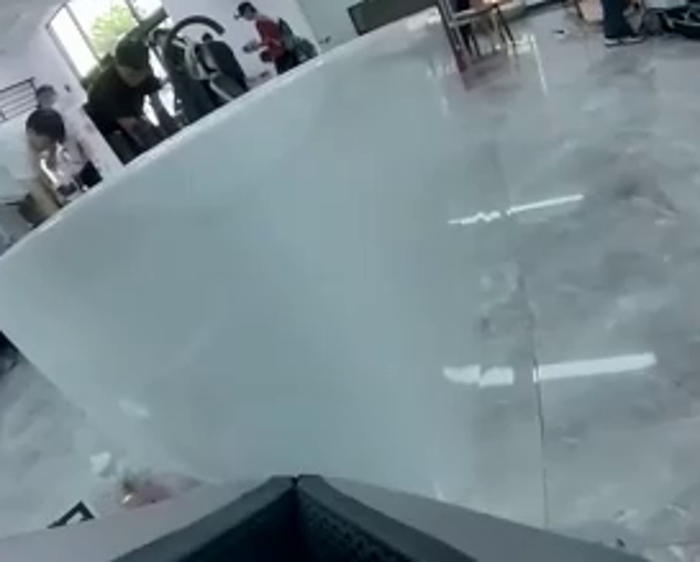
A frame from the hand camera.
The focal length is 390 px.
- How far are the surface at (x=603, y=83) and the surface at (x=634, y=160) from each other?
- approximately 0.89 metres
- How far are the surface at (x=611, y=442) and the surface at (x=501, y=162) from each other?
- approximately 1.04 metres
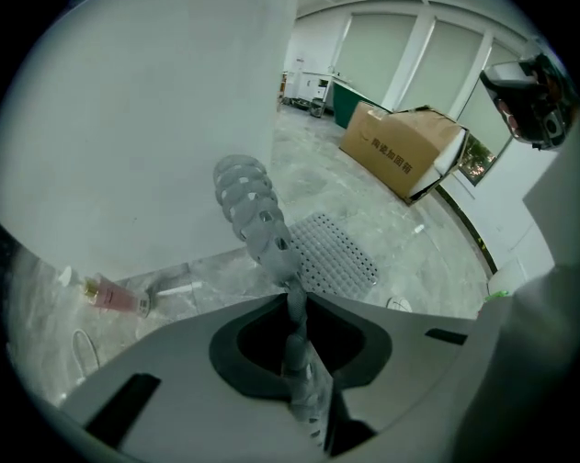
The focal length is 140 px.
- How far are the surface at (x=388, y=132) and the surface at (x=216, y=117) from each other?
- approximately 1.04 metres
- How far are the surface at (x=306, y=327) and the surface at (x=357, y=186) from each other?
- approximately 0.85 metres
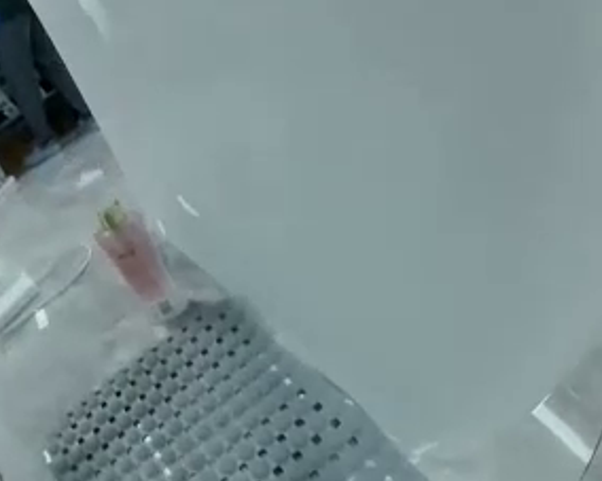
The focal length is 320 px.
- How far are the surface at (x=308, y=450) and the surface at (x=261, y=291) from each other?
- approximately 0.20 metres
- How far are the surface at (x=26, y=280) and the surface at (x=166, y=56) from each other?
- approximately 0.69 metres
